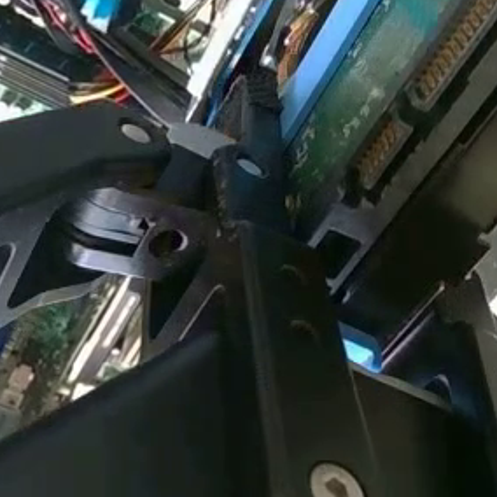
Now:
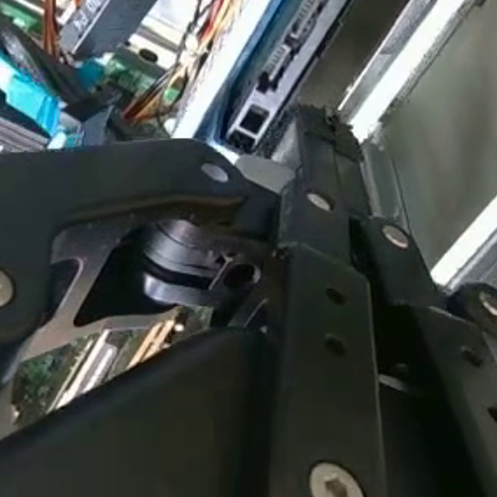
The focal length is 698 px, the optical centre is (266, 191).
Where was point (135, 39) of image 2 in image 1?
out of view
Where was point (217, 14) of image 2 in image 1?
out of view
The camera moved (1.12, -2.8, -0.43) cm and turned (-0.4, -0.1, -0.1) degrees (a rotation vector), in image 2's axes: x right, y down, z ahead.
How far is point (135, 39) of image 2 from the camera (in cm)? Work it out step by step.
Match in image 1: out of view, so can't triangulate
Estimated depth ~ 32.6 cm
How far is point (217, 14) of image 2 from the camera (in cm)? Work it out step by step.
Match in image 1: out of view, so can't triangulate
Estimated depth ~ 25.0 cm
